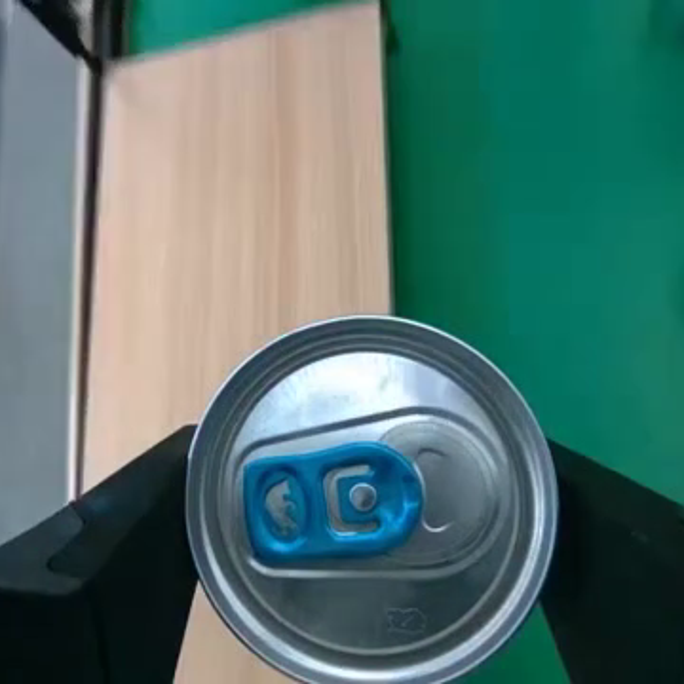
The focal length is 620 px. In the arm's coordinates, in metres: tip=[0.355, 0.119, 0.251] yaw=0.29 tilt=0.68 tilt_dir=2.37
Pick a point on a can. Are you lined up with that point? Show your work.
Can: at (365, 498)
Where the gripper would land, going straight down: (359, 454)
Gap right in the image ≈ 0.008 m
Gap up in the image ≈ -0.008 m
Image right, in the arm's axes = (cos(yaw), sin(yaw)) = (cos(0.29), sin(0.29)) = (0.958, 0.286)
Image up, in the arm's axes = (-sin(yaw), cos(yaw)) = (-0.286, 0.958)
Move = gap right × image right + gap up × image up = 0.008 × (0.958, 0.286) + (-0.008) × (-0.286, 0.958) = (0.010, -0.005) m
Goal = tip + move = (0.355, 0.119) + (0.010, -0.005) = (0.365, 0.114) m
Distance to move = √(0.010² + (-0.005)²) = 0.011 m
Lined up (within 0.02 m)? 0.011 < 0.02, so yes
